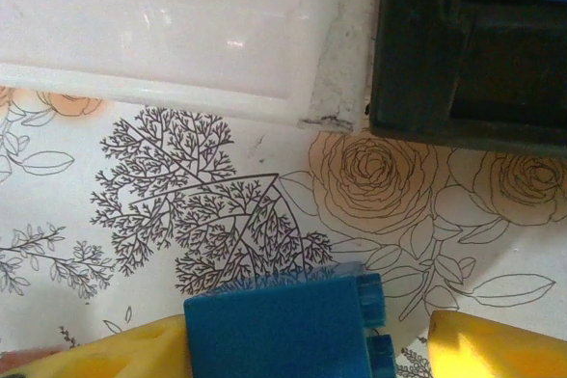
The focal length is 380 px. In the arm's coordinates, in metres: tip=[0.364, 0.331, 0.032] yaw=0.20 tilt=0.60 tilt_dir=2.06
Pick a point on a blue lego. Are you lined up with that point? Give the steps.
Blue lego: at (283, 352)
Spot straight below the gripper: (316, 332)
Gap right in the image ≈ -0.003 m
Gap up in the image ≈ 0.000 m
Image right, in the arm's axes = (cos(yaw), sin(yaw)) = (cos(0.20), sin(0.20)) = (0.980, 0.199)
Image up, in the arm's axes = (-sin(yaw), cos(yaw)) = (-0.199, 0.980)
Move = gap right * image right + gap up * image up = -0.003 * (0.980, 0.199) + 0.000 * (-0.199, 0.980) = (-0.003, -0.001) m
Goal = tip + move = (0.364, 0.331) + (-0.003, -0.001) = (0.361, 0.330) m
Length of the move = sqrt((-0.003)^2 + (-0.001)^2) = 0.003 m
Lined up (within 0.02 m)? 0.003 < 0.02, so yes
